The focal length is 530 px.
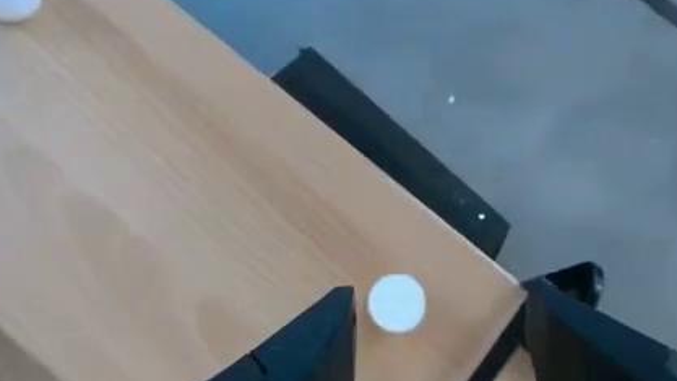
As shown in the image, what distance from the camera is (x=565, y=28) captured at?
5.016 feet

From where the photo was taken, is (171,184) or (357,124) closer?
(171,184)

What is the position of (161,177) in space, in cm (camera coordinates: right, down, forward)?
(-10.3, -0.7, 32.3)

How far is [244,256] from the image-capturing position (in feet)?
1.000

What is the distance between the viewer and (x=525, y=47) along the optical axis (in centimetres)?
150.3

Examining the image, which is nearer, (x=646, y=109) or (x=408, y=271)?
(x=408, y=271)

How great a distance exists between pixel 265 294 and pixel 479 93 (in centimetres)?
127.7

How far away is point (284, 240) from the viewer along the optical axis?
308 mm

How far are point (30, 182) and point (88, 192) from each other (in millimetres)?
32

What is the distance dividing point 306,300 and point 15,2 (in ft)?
0.788

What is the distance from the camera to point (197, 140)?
1.090ft

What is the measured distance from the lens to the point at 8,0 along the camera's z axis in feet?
1.070

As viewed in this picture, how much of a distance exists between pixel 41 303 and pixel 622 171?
1.453 metres

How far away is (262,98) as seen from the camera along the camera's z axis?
1.127 feet

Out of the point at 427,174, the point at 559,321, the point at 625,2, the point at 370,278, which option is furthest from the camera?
the point at 625,2

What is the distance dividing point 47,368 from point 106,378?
0.099 ft

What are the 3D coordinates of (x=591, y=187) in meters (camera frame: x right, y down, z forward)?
(0.693, -0.010, 1.372)

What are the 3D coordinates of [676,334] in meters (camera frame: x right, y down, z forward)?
(0.872, 0.373, 1.248)

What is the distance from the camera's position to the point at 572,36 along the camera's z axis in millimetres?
1520

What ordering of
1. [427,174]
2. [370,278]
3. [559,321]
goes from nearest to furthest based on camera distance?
[559,321], [370,278], [427,174]

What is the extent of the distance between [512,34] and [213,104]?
1.373 m

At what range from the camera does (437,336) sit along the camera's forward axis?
0.955ft
